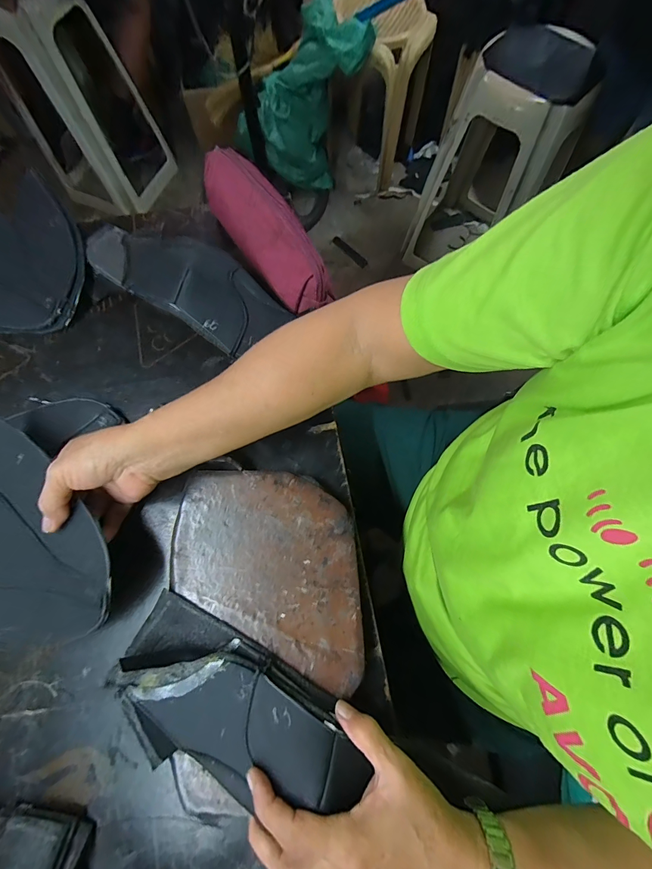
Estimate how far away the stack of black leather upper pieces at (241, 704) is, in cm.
28.1
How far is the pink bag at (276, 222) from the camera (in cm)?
41.0
